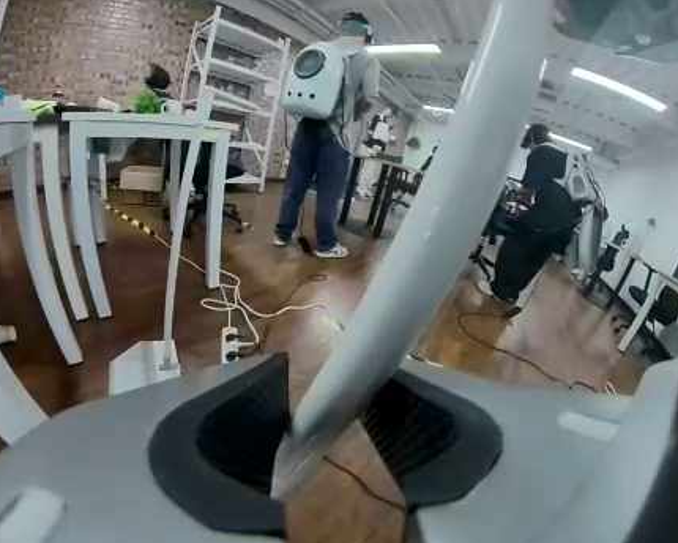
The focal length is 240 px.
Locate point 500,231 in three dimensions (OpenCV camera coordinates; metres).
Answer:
(1.377, -0.308, 1.815)

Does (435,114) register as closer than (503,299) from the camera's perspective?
No

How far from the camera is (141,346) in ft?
2.010

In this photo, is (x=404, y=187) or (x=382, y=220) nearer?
(x=382, y=220)

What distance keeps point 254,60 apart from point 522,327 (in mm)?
4082

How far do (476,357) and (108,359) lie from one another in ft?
5.104

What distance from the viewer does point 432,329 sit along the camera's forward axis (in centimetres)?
124.3

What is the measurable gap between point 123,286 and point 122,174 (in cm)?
132.7

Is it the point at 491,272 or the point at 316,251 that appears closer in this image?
the point at 316,251

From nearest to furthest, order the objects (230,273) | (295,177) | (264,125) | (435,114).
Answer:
1. (230,273)
2. (295,177)
3. (264,125)
4. (435,114)

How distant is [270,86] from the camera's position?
2.641 m

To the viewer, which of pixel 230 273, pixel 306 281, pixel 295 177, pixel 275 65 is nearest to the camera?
pixel 230 273

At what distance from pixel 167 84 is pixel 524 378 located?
2932 millimetres

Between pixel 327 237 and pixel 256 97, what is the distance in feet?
8.482

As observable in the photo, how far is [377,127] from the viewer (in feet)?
7.223

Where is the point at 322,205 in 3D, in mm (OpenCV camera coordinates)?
(-111, -448, 1580)

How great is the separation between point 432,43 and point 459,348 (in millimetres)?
4627

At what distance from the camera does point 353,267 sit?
1.653 m

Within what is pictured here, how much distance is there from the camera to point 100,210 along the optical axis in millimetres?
977

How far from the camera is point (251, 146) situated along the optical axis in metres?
2.437

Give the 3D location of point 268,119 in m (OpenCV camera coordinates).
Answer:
(-1.025, -2.258, 3.002)

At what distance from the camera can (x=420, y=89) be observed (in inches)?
170.35

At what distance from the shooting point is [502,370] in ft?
3.454
